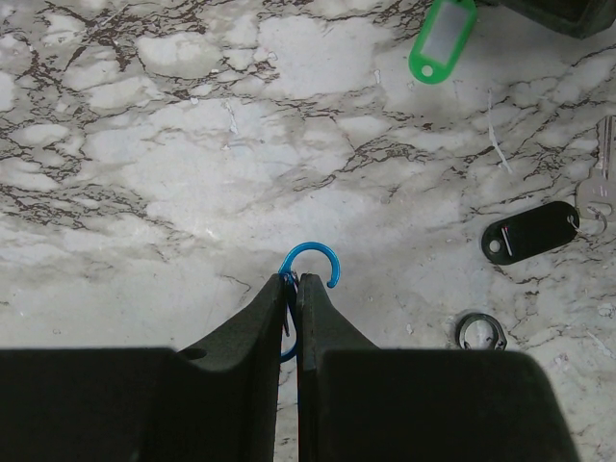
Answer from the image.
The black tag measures 2 cm across.
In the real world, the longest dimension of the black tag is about 5 cm.
